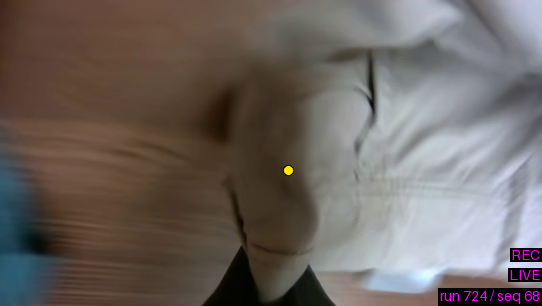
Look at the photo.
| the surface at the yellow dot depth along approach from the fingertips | 2 inches |
